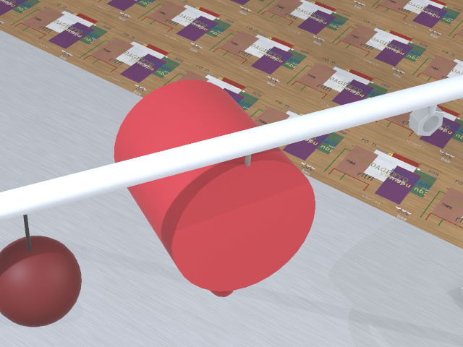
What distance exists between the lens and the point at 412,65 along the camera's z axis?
246.1 cm

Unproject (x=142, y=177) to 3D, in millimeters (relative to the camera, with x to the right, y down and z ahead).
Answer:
(-40, 2, 398)

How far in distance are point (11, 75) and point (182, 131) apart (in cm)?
58.3

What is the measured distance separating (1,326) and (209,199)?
1.208 feet

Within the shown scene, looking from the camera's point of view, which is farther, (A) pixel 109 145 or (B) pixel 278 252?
(A) pixel 109 145

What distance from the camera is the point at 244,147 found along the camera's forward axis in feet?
1.367

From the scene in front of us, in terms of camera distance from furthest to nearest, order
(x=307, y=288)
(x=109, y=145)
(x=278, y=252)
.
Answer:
(x=109, y=145) → (x=307, y=288) → (x=278, y=252)

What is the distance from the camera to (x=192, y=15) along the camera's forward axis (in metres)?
2.578

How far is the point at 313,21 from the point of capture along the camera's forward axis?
102.30 inches

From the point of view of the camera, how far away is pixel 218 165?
43.5 centimetres

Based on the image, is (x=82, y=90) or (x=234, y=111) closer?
(x=234, y=111)

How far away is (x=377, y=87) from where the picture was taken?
7.784ft

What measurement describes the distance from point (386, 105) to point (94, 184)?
15.4cm

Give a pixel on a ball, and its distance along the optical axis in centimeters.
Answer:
[37, 281], 39.8 centimeters

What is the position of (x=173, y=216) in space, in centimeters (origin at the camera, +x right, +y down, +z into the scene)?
(-2.9, 2.1, 43.9)

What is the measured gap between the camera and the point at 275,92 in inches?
91.54

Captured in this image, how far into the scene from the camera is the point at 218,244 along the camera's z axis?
45.4 cm

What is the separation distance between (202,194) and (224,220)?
0.075 feet

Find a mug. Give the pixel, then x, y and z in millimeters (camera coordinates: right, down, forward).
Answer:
(218,202), at (-6, 14, 438)
